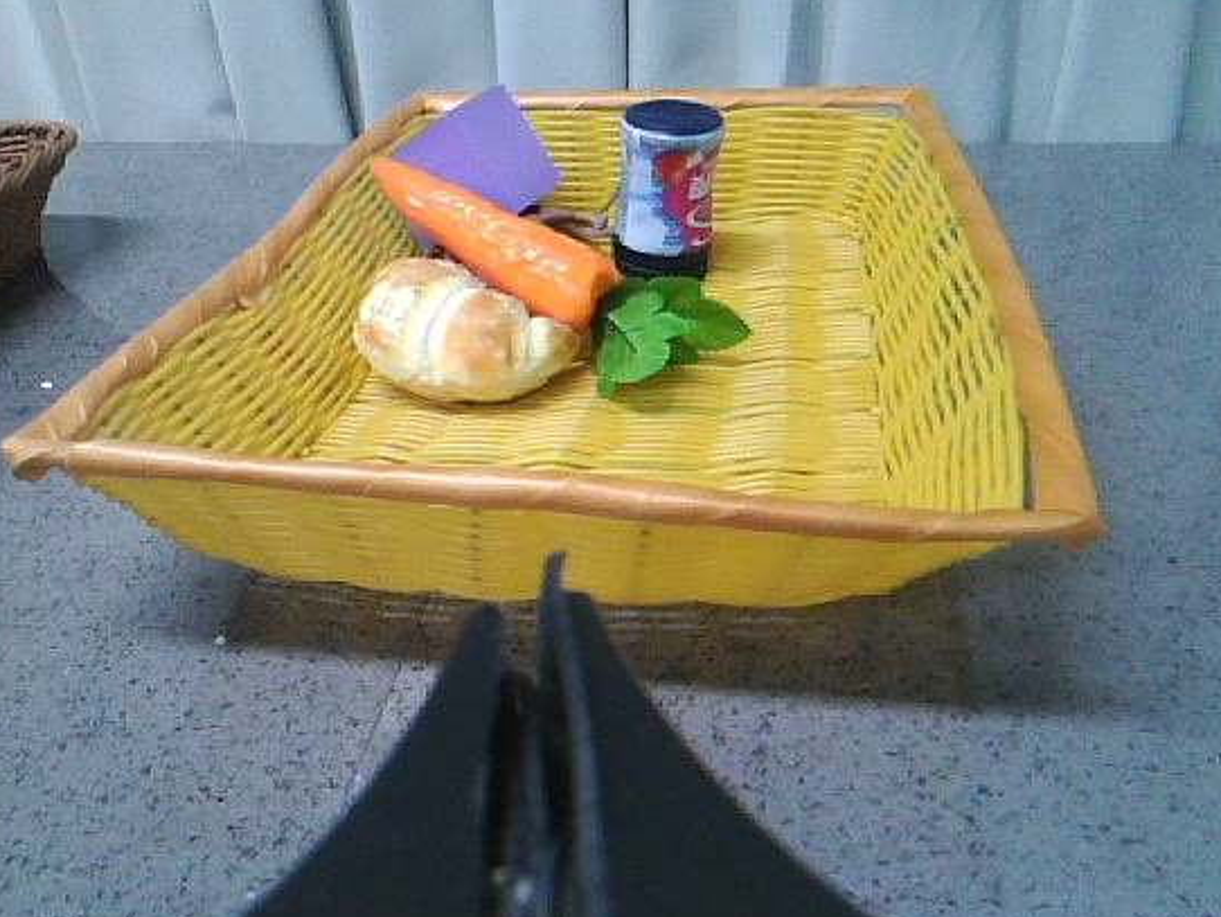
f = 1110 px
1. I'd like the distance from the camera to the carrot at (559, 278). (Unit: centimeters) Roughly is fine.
47
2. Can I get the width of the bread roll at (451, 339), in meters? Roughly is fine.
0.05
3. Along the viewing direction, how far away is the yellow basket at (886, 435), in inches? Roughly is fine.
16
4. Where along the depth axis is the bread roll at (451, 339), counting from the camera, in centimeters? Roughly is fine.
43
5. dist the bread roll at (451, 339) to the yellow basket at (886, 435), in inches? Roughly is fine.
7
